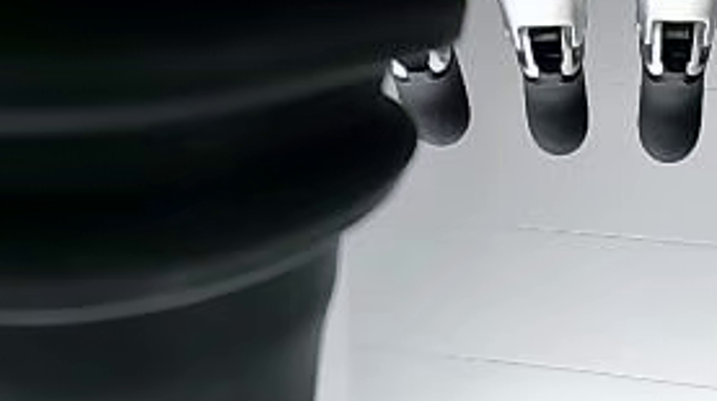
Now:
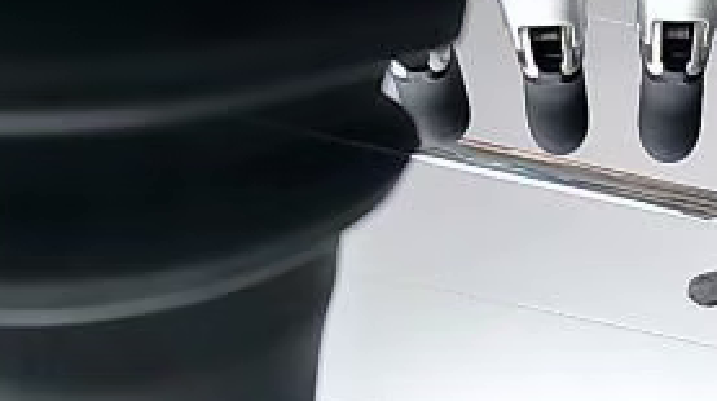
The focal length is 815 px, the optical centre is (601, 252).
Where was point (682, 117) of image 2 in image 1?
on the gripper
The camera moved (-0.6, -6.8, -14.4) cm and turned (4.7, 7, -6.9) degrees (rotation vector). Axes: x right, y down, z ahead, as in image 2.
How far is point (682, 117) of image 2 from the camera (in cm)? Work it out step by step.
In image 1: it moves with the camera, so can't triangulate
Depth by eye ≈ 18.4 cm
